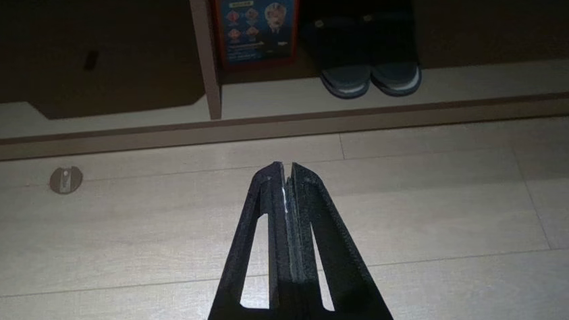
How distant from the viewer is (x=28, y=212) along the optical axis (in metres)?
0.718

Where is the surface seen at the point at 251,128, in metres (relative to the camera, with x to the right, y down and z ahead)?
(-0.060, -0.054, 0.774)

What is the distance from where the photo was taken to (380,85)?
77.6cm

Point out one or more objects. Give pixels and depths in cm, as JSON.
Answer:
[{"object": "shoe shelf", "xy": [488, 80], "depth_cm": 80.1}]

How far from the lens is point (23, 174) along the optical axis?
0.750 m

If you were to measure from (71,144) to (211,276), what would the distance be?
338mm

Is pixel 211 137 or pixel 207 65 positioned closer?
pixel 207 65

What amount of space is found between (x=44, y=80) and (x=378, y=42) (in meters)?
0.591

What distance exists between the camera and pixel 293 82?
783 millimetres

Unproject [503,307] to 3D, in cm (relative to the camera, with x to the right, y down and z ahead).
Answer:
(33.7, 22.9, 69.0)

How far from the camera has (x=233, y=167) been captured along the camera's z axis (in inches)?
30.73

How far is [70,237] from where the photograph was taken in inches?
27.63

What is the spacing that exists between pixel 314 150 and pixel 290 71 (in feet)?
0.474

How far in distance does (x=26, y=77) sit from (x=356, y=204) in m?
0.626

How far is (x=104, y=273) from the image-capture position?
2.214 feet

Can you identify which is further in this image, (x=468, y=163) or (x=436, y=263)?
(x=468, y=163)

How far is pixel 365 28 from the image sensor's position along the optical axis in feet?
2.637

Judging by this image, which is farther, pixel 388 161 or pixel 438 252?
pixel 388 161
